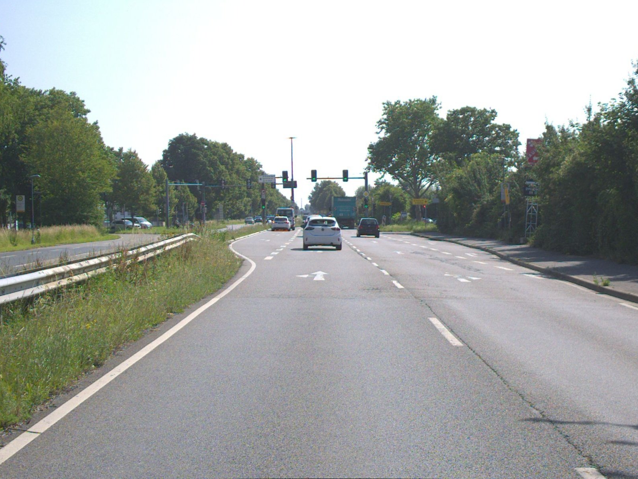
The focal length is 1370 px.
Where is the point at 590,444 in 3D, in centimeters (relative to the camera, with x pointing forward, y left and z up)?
(923, -183, -138)

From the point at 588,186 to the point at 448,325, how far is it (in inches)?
1236

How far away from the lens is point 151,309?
65.5ft

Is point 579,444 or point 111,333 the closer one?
point 579,444

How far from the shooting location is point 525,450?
9124 mm

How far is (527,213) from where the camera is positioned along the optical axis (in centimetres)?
7652

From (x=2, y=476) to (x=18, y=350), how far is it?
4.11 m

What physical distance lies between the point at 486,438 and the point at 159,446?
2270 millimetres

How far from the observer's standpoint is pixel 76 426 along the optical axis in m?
9.99

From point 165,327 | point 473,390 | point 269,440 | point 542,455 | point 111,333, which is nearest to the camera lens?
point 542,455

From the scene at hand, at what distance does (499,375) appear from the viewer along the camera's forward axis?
13379 mm

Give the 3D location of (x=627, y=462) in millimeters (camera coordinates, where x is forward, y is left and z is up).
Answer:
(8623, -1950, -1398)

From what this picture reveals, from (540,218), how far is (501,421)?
2506 inches

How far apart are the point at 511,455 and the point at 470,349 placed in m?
7.12

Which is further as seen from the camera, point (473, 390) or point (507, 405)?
point (473, 390)

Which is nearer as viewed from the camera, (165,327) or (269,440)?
(269,440)

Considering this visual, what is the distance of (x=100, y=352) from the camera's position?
43.3ft

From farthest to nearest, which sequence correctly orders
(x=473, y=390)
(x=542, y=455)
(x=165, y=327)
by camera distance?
(x=165, y=327)
(x=473, y=390)
(x=542, y=455)

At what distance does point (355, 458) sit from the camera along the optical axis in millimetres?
8757

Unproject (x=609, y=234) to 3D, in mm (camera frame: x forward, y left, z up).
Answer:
(48268, -10251, 161)

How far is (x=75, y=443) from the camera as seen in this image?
361 inches

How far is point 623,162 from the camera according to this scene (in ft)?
130

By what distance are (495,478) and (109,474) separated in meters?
2.31
